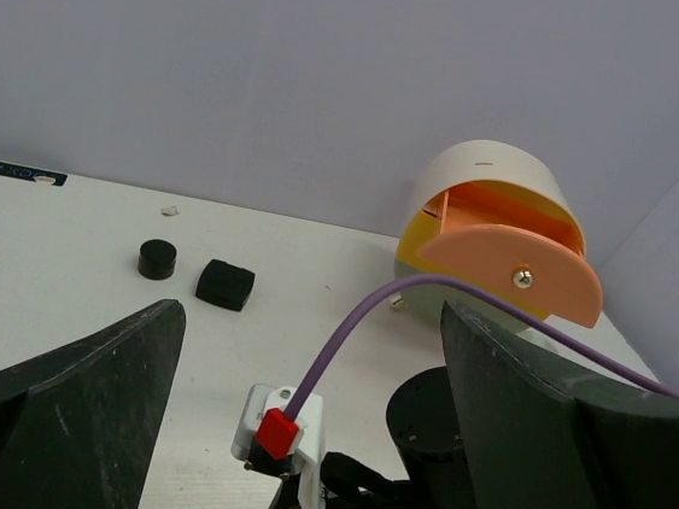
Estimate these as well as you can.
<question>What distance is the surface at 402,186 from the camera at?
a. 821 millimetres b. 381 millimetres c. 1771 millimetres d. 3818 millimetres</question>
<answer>a</answer>
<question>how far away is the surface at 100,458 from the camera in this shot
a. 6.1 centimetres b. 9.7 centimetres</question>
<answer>b</answer>
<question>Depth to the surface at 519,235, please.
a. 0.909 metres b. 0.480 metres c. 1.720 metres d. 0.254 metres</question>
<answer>b</answer>
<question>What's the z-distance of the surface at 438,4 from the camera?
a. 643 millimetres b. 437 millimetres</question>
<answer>a</answer>
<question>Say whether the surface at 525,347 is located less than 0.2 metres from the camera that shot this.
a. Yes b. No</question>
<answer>a</answer>
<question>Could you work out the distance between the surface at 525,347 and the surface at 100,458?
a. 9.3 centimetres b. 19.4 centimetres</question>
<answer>a</answer>
